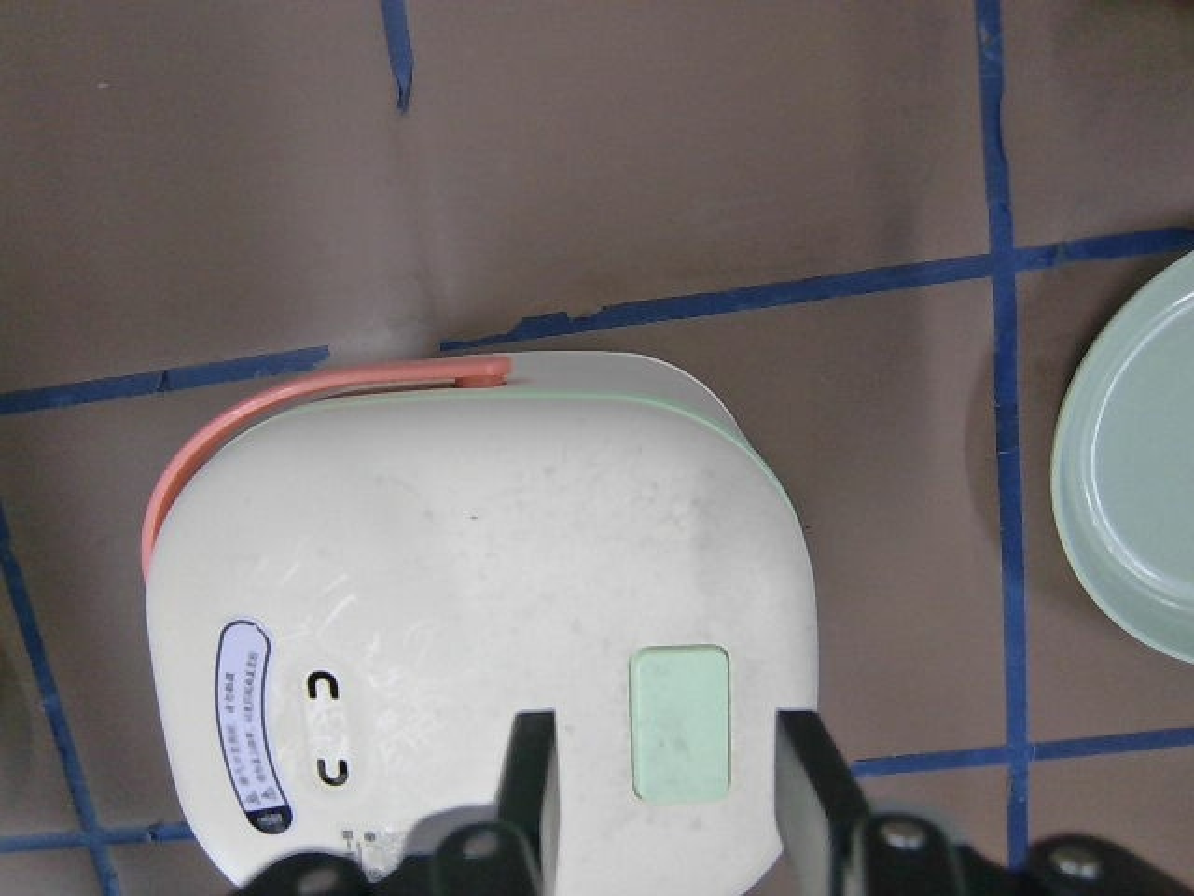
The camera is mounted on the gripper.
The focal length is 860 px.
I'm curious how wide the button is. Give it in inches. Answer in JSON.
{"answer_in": 1.0}
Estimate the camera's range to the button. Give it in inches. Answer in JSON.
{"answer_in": 8.8}
